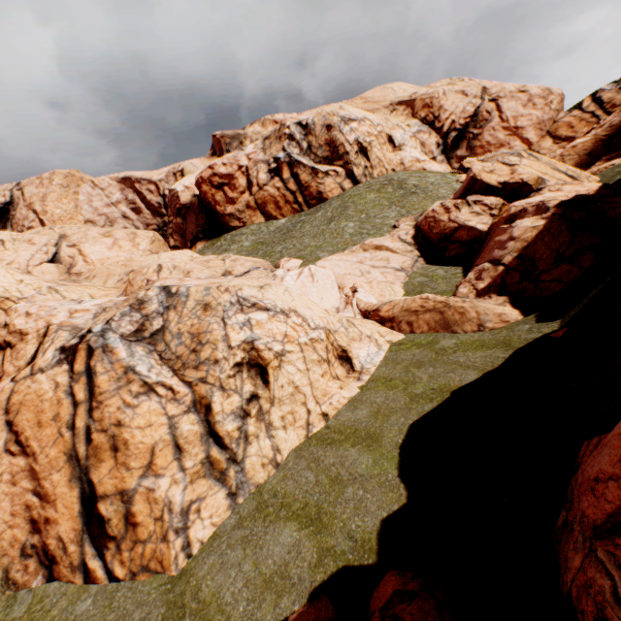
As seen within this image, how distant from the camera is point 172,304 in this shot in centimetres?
1259

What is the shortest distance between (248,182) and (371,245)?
3173cm

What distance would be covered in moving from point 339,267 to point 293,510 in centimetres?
1756

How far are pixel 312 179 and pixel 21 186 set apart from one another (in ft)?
238

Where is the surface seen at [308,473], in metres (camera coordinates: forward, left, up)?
(10.33, 0.08, -5.44)

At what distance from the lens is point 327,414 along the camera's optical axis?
491 inches

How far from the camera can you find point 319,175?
48.0 m

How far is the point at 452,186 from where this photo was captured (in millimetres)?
42688

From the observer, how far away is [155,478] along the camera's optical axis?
9.69 meters

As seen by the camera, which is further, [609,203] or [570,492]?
[609,203]

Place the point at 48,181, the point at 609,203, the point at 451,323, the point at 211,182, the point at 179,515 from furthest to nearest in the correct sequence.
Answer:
the point at 48,181 > the point at 211,182 > the point at 609,203 > the point at 451,323 > the point at 179,515

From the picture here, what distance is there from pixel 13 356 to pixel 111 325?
16.8 feet

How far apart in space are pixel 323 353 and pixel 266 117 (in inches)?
2797

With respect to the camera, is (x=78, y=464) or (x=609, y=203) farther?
(x=609, y=203)

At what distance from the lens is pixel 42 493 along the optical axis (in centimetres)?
1044

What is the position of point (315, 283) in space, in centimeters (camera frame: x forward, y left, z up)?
(1944, -33, 167)

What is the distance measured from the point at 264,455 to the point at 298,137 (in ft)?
164

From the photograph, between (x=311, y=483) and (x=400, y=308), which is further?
(x=400, y=308)

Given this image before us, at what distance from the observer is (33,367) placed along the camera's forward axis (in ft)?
37.9

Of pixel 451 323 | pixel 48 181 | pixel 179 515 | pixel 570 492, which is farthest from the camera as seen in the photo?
pixel 48 181

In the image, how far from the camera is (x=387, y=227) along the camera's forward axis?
1282 inches

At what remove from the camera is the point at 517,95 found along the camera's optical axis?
58.1 meters

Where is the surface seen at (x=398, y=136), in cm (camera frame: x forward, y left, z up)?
(5659, -1601, 3175)
